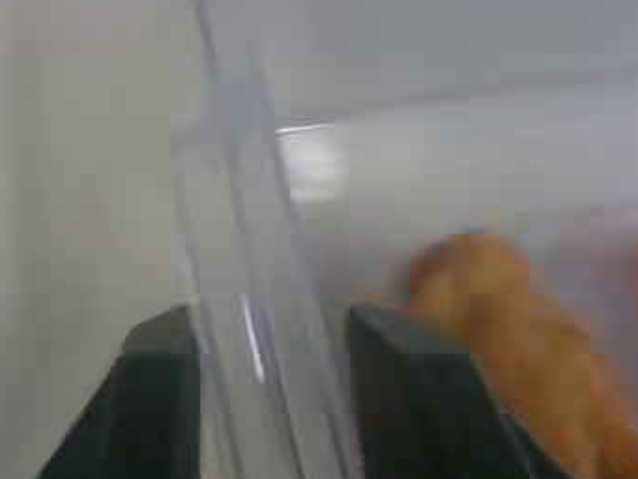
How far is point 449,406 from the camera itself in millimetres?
71

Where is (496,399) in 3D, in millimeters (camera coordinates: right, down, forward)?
(17, 16, 74)

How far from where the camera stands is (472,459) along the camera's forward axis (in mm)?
66

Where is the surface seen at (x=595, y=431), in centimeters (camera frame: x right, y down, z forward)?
(4.2, 2.9, 11.7)

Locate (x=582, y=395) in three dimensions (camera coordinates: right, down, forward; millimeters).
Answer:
(40, 24, 118)

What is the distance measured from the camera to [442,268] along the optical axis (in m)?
0.131

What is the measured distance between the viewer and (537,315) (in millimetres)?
125

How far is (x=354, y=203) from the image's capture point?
0.150 metres

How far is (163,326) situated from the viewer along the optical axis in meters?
0.082

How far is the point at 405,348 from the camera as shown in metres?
0.079

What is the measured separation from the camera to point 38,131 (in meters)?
0.161

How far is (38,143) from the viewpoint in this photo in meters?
0.160
